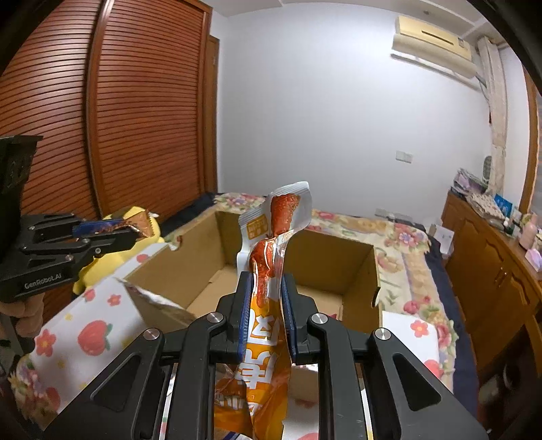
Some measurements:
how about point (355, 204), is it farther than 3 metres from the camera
no
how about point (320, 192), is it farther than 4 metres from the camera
no
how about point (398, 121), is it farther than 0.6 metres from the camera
yes
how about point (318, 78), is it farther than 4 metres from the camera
no
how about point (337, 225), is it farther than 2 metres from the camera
no
